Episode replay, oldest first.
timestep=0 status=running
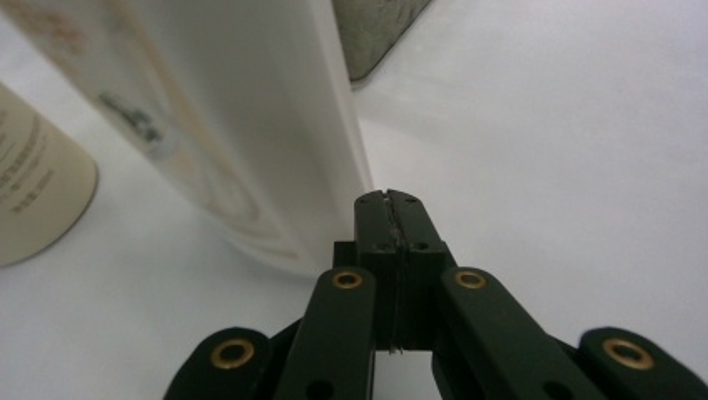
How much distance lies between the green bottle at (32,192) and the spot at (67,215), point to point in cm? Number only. 2.1
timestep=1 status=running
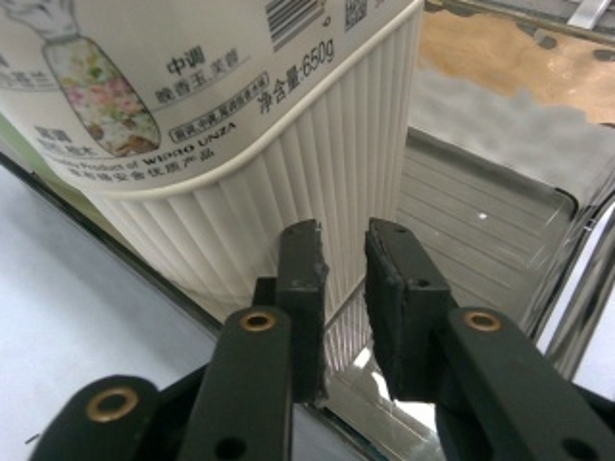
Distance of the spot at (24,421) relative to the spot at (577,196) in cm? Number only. 25.9
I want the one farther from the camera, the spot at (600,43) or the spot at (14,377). spot at (14,377)
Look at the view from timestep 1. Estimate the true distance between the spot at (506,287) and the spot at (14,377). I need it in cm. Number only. 21.6
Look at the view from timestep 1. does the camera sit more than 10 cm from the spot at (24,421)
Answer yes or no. yes
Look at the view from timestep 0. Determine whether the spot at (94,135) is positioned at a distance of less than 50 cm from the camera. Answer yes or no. yes
